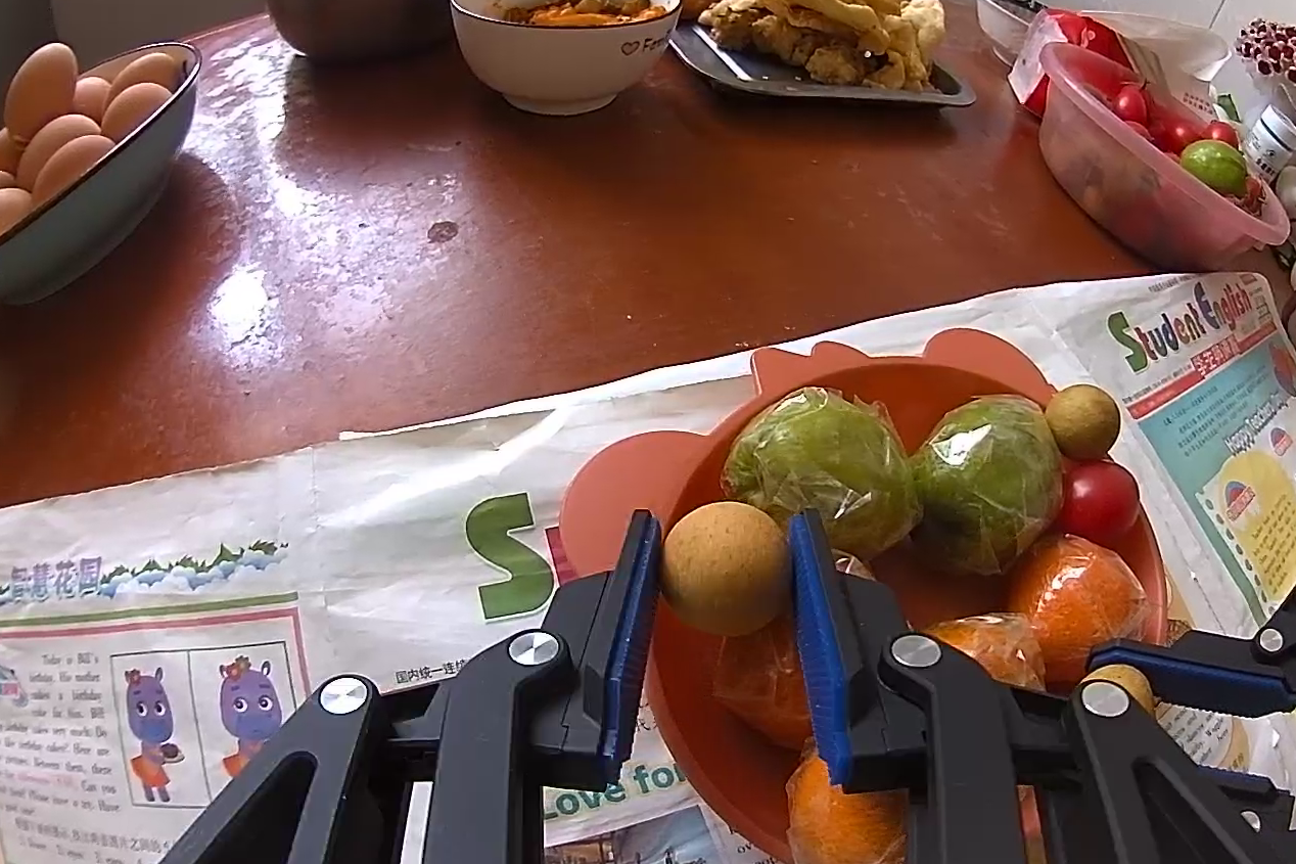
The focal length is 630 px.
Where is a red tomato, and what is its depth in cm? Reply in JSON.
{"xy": [1099, 493], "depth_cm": 15.5}
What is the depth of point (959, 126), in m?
0.371
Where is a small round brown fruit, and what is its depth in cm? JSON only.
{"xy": [724, 580], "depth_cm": 10.8}
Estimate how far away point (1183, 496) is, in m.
0.209
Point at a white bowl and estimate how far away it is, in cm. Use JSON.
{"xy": [543, 67], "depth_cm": 24.5}
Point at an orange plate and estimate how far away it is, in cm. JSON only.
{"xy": [667, 473], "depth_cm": 14.6}
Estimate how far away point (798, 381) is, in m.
0.169
